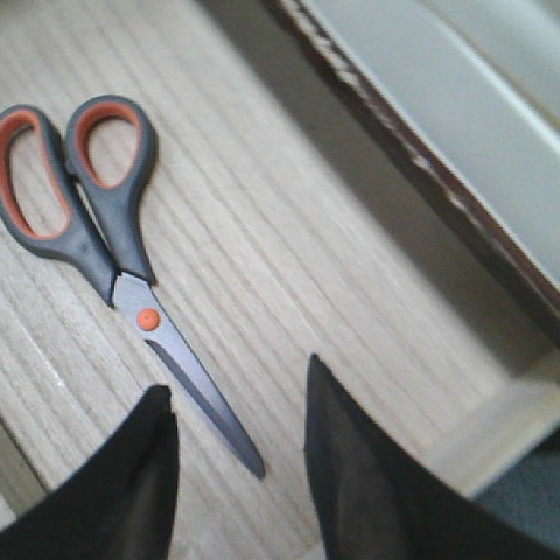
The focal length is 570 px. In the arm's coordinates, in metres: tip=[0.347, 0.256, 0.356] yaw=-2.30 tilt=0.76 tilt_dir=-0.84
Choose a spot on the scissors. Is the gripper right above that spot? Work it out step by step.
Scissors: at (114, 263)
Going straight down, the gripper lands at: (215, 467)
Offset right in the image: about -0.045 m
Offset up in the image: about 0.085 m
Image right, in the arm's axes = (cos(yaw), sin(yaw)) = (cos(-2.30), sin(-2.30)) = (-0.666, -0.746)
Image up, in the arm's axes = (-sin(yaw), cos(yaw)) = (0.746, -0.666)
Move = offset right * image right + offset up * image up = -0.045 * (-0.666, -0.746) + 0.085 * (0.746, -0.666) = (0.093, -0.023) m
Goal = tip + move = (0.347, 0.256) + (0.093, -0.023) = (0.440, 0.233) m
Length of the move = sqrt(0.093^2 + (-0.023)^2) = 0.096 m
Lined up (within 0.02 m)? 0.096 >= 0.02, so no
